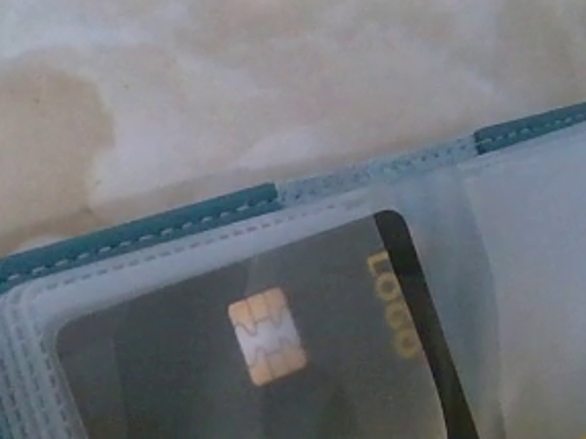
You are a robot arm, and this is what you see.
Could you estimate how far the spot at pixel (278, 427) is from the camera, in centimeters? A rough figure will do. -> approximately 10 cm
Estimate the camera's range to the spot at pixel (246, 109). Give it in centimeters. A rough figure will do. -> approximately 12 cm
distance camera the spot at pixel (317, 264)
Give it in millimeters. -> approximately 113 mm
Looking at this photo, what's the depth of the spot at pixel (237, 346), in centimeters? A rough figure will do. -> approximately 10 cm
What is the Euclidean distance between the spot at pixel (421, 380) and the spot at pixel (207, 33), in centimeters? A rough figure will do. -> approximately 6 cm
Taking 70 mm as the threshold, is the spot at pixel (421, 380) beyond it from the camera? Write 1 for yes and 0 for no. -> 1
